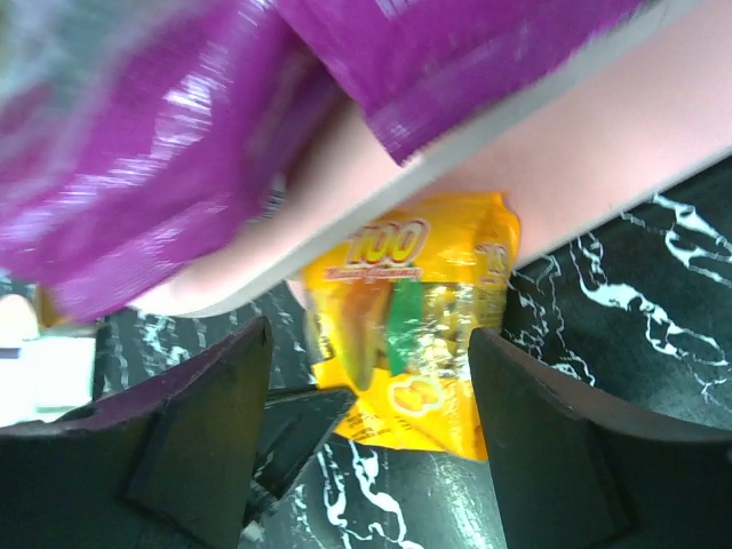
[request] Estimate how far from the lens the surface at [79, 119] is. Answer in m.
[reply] Maybe 0.129 m.
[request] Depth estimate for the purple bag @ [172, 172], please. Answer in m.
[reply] The depth is 0.121 m.
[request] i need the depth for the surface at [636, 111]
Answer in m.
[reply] Somewhere near 0.271 m.
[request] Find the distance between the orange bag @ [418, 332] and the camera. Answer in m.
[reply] I'd say 0.239 m.
